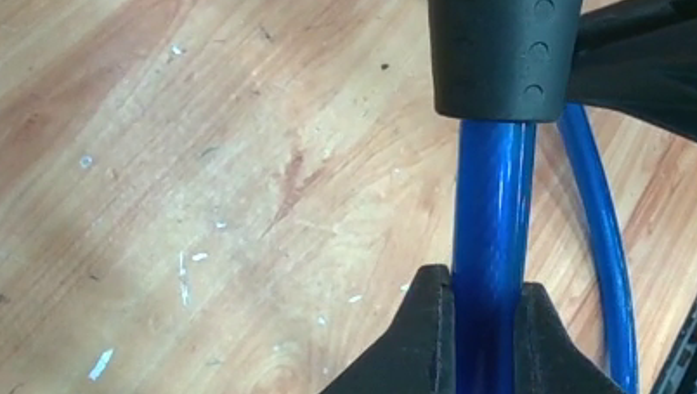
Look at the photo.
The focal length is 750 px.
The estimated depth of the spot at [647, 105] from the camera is 0.230 metres.
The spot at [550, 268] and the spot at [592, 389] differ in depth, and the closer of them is the spot at [592, 389].
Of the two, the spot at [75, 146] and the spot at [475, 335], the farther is the spot at [75, 146].
